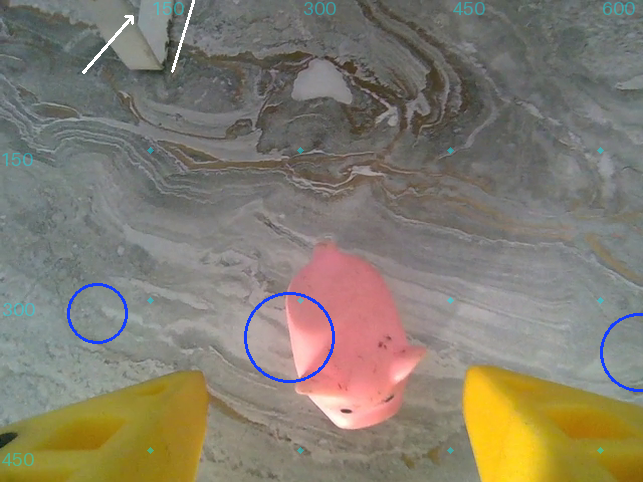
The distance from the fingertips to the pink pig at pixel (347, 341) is 1.2 cm.
